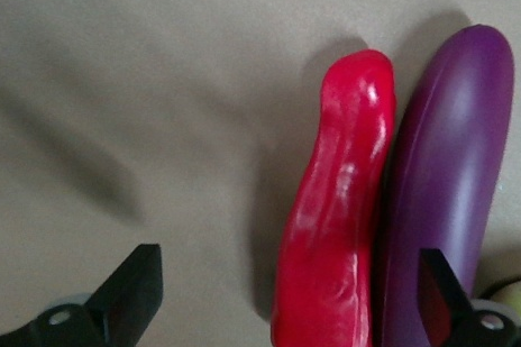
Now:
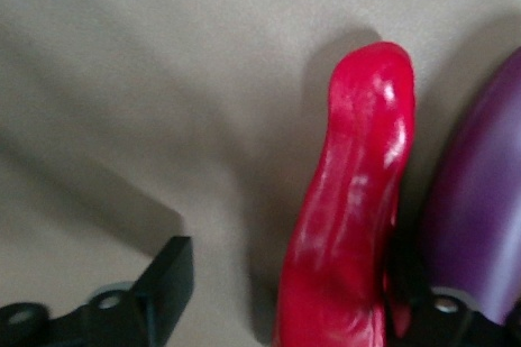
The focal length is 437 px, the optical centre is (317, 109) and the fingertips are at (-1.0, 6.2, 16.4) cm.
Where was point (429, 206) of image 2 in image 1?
[393, 187]
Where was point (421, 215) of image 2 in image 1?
[387, 195]
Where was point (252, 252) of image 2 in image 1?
[253, 232]
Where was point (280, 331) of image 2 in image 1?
[278, 302]
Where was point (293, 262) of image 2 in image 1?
[289, 240]
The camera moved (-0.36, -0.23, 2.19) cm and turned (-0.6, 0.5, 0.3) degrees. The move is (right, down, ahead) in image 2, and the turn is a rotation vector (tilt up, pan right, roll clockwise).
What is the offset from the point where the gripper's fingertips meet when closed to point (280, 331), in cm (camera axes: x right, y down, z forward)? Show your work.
Match in image 1: (278, 302)
Lens distortion: small
Without the rotation = (278, 302) rotated by (0.6, -0.5, -0.3) degrees = (275, 297)
Shift in y = 297 - 331 = -34 px
Pixels from centre = 297 - 109 = 188 px
Depth = (focal length * move down - pixels from centre * move ahead) / shift = (437 * (-0.23) - 188 * 2.19) / (-34) = (-100.51 - 411.72) / (-34) = -512.23 / (-34) = 15.1 cm
Right of the camera = (x - centre x) * depth / focal length = (280 - 317) * 15.1 / 437 = -1.3 cm
Down from the camera = (y - centre y) * depth / focal length = (331 - 109) * 15.1 / 437 = 7.7 cm
Offset = (right, down, depth) - fingertips = (-1.3, 7.7, 15.1) - (-1.0, 6.2, 16.4) = (-0.3, 1.5, -1.3) cm
Between the fingers? maybe
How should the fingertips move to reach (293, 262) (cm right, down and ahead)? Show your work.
Match in image 1: (289, 240)
Lens distortion: small
Without the rotation = (289, 240) rotated by (0.6, -0.5, -0.3) degrees = (286, 235)
Shift in y = 235 - 262 = -27 px
Pixels from centre = 235 - 109 = 126 px
Depth = (focal length * move down - pixels from centre * move ahead) / shift = (437 * (-0.23) - 126 * 2.19) / (-27) = (-100.51 - 275.94) / (-27) = -376.45 / (-27) = 13.9 cm
Right of the camera = (x - centre x) * depth / focal length = (293 - 317) * 13.9 / 437 = -0.8 cm
Down from the camera = (y - centre y) * depth / focal length = (262 - 109) * 13.9 / 437 = 4.9 cm
Offset = (right, down, depth) - fingertips = (-0.8, 4.9, 13.9) - (-1.0, 6.2, 16.4) = (0.2, -1.3, -2.5) cm
Between the fingers? maybe
